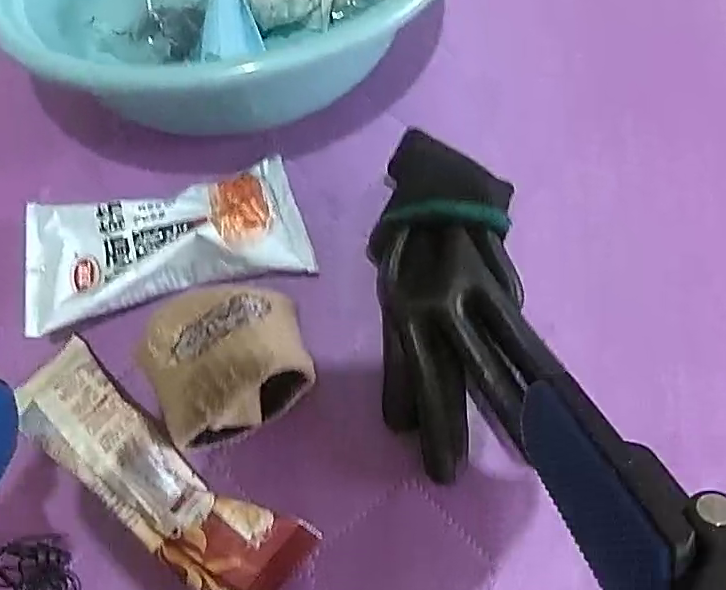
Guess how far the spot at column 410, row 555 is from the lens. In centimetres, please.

Approximately 24.3 cm

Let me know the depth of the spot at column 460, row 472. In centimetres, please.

Approximately 24.5 cm

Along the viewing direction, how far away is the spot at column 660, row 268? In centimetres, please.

Approximately 28.5 cm

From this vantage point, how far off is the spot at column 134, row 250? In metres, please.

Approximately 0.268 m

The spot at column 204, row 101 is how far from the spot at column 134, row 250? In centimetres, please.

Approximately 7.6 cm

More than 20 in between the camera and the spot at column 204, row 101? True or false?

False

